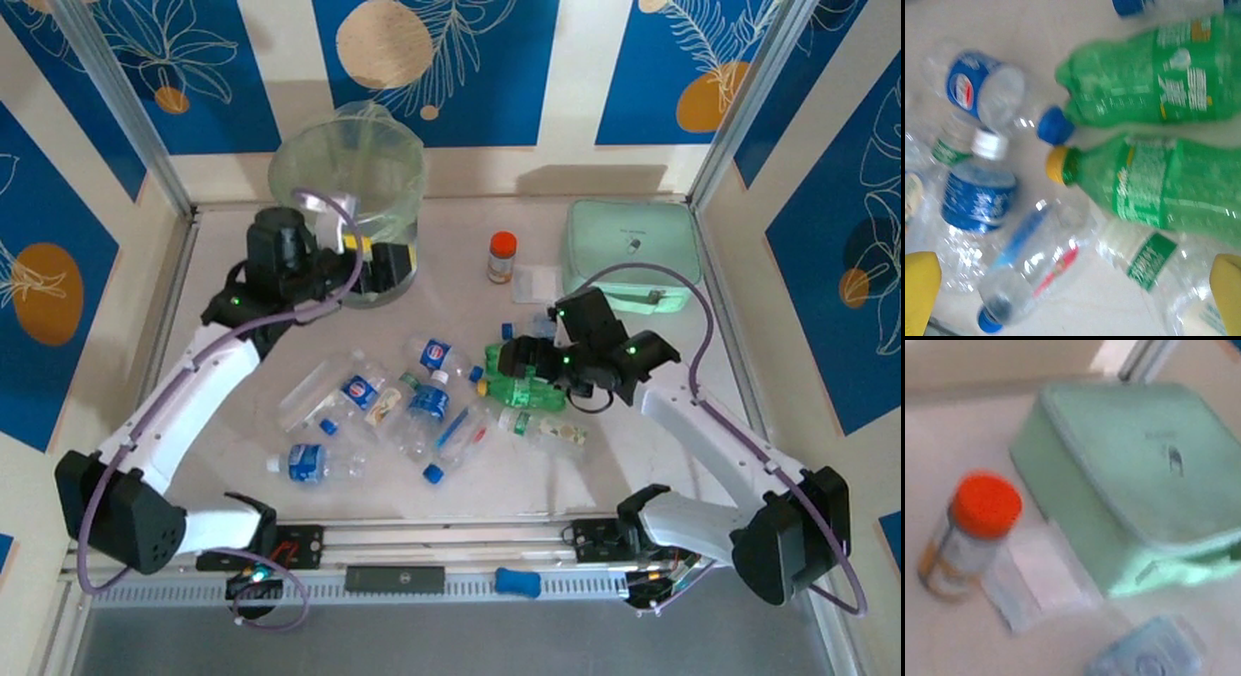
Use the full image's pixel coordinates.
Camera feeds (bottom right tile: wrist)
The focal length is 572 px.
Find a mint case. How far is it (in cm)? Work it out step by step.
Location: (1153, 482)
Edge pixels: (1071, 384), (1217, 578)
Size in the image = sqrt((1217 - 1071)**2 + (578 - 384)**2) = 243 px
Physical size ~ 25.4 cm
Distance = focal length * physical size / size in the image = 572 * 25.4 / 243 = 59.8 cm
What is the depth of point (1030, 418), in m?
0.591
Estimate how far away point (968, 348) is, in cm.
65.2
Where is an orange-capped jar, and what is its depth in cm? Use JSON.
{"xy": [972, 533], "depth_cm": 41.5}
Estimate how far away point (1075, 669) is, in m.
0.491
